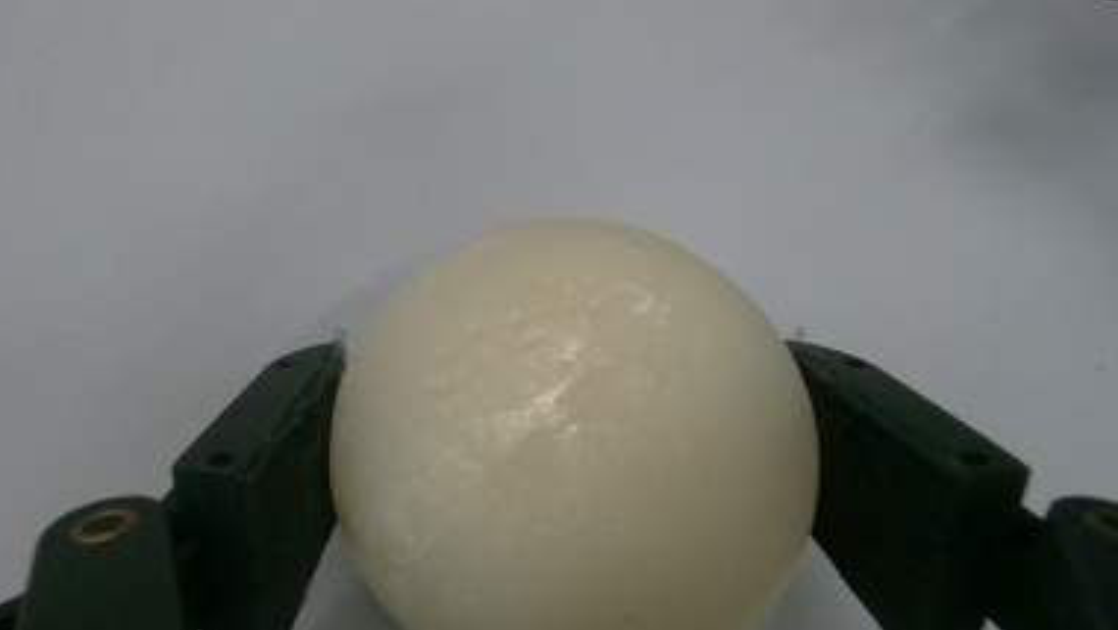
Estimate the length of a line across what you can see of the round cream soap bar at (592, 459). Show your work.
Real size: about 5.9 cm
Edge pixels: (333, 459), (816, 459)
Size in pixels = 816 - 333 = 483 px
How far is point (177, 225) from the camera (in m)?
0.14
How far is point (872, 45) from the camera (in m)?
0.16
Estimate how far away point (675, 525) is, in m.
0.07
